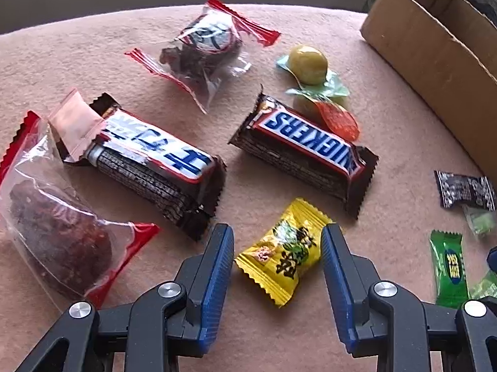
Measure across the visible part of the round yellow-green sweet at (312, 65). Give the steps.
True size ≈ 2.6 cm
Opposite edges: (288, 65), (328, 65)
Size in pixels = 328 - 288 = 40 px
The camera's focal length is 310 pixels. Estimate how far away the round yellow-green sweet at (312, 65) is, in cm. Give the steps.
Depth = focal length · true size / size in pixels = 310 · 2.6 / 40 = 20.1 cm
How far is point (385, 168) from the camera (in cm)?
17.8
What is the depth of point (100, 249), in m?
0.084
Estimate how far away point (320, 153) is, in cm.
14.4
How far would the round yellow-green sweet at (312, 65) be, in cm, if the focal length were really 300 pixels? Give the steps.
Depth = focal length · true size / size in pixels = 300 · 2.6 / 40 = 19.5 cm
